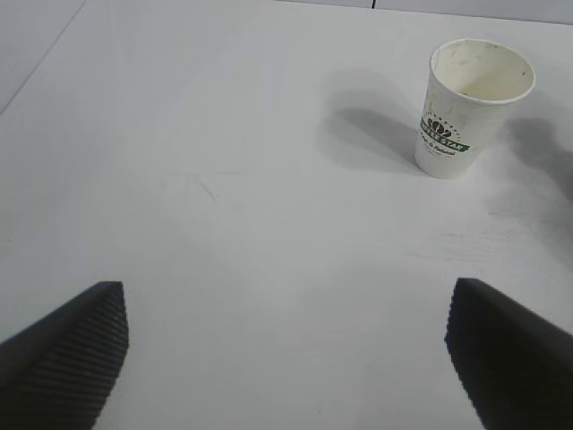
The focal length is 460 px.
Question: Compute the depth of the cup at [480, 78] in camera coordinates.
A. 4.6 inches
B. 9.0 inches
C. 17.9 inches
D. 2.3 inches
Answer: C

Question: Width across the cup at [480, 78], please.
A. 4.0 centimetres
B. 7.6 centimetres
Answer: B

